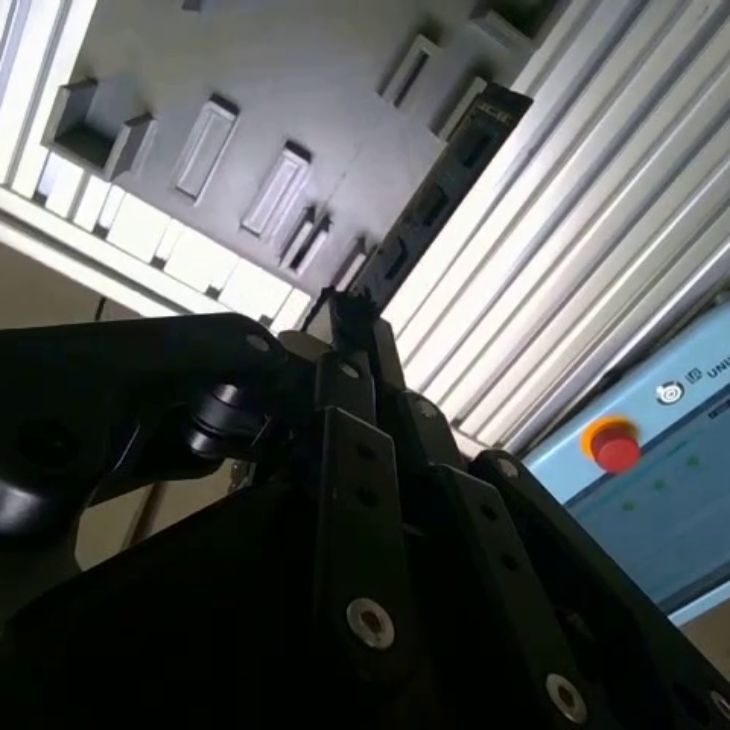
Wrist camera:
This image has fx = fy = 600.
> Checking: how far is the red button @ 616,452 from my camera right now, in centimeters?
38.8 cm
> Is the breadth of the red button @ 616,452 smaller than 1 cm? Yes or no?
no
